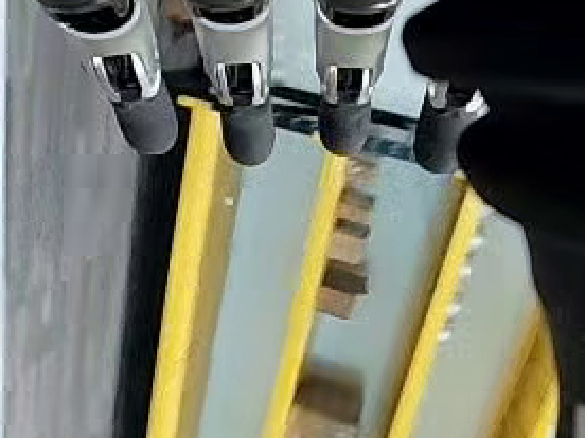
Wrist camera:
**Question:** What is the depth value of the point at (x=458, y=151)? Reply in plain English.
**Answer:** It's about 7.3 cm away.

**Question:** What is the depth value of the point at (x=467, y=132)? Reply in plain English.
**Answer:** It's about 7.2 cm away.

**Question:** What is the depth value of the point at (x=564, y=337)? Reply in plain English.
**Answer:** It's about 6.5 cm away.

**Question:** What is the depth value of the point at (x=34, y=286)? Reply in plain English.
**Answer:** It's about 113.3 cm away.

**Question:** What is the depth value of the point at (x=501, y=70)? Reply in plain English.
**Answer:** It's about 6.1 cm away.

